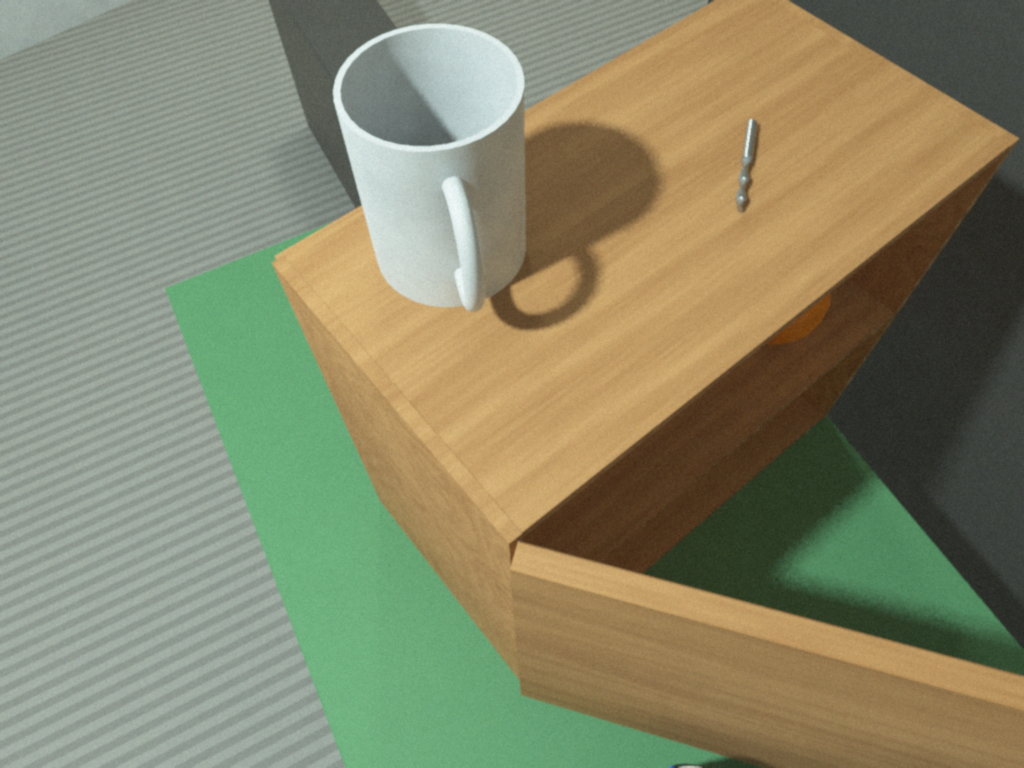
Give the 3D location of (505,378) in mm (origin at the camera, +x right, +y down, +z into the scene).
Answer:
(-3, -3, 401)

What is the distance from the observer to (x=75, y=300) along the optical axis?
1822 mm

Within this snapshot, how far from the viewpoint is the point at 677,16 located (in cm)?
230.5

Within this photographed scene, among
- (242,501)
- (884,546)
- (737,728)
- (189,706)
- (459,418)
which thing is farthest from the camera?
(242,501)

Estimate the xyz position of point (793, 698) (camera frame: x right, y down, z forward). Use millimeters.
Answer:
(148, 165, 406)

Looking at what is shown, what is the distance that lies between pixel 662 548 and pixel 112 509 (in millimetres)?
1263

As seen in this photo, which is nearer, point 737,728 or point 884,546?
point 737,728

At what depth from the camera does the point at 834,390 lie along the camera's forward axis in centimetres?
74.7

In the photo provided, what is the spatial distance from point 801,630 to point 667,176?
0.271m

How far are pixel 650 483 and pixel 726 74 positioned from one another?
0.933 ft

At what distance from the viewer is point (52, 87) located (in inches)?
86.97

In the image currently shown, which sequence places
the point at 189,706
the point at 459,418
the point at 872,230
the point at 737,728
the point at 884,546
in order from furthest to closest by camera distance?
1. the point at 189,706
2. the point at 884,546
3. the point at 737,728
4. the point at 872,230
5. the point at 459,418

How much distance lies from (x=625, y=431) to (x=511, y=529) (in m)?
0.076

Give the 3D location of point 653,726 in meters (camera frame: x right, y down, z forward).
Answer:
(0.111, 0.268, 0.607)

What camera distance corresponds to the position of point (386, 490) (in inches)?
25.68

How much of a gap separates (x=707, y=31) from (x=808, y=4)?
1.237ft

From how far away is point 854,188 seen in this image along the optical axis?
0.461 m

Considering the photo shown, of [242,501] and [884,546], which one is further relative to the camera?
[242,501]

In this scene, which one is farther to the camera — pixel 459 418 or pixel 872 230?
pixel 872 230

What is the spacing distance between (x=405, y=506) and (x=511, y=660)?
0.509 feet

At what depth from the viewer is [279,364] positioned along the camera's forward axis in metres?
0.839

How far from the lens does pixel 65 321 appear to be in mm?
1792

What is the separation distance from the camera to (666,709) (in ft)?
1.744
